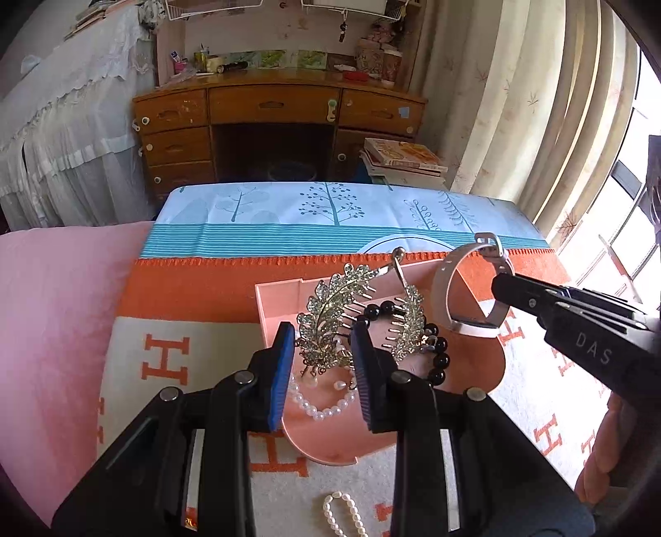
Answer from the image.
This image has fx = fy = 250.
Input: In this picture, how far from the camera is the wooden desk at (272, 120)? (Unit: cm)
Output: Approx. 84.3 centimeters
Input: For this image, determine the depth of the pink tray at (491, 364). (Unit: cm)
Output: Approx. 16.6 centimeters
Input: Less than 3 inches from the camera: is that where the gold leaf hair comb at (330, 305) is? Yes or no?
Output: No
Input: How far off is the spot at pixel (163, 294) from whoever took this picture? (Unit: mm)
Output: Approx. 216 millimeters
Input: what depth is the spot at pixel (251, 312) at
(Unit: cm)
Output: Approx. 21.8 centimeters
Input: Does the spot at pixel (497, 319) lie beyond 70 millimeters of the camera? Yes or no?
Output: Yes
